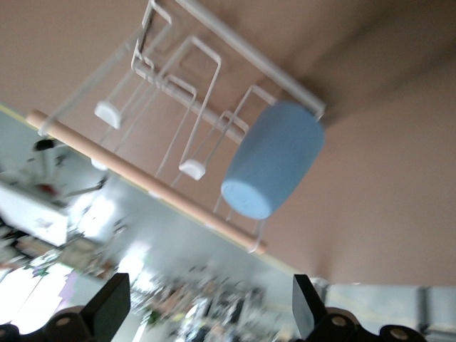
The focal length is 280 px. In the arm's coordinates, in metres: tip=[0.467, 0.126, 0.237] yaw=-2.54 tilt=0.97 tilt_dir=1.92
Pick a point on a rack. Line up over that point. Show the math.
Rack: at (186, 107)
Spot straight below the gripper: (296, 48)
Error right in the image: about -0.142 m
Error up in the image: about -0.123 m
Image right, in the arm's axes = (cos(yaw), sin(yaw)) = (cos(-2.54), sin(-2.54)) = (-0.824, -0.566)
Image up, in the arm's axes = (-sin(yaw), cos(yaw)) = (0.566, -0.824)
Move = error right * image right + error up * image up = -0.142 * (-0.824, -0.566) + (-0.123) * (0.566, -0.824) = (0.047, 0.182) m
Goal = tip + move = (0.467, 0.126) + (0.047, 0.182) = (0.514, 0.308) m
Distance to move = sqrt(0.047^2 + 0.182^2) = 0.188 m
Lined up to begin with (within 0.02 m)? 0.188 >= 0.02, so no
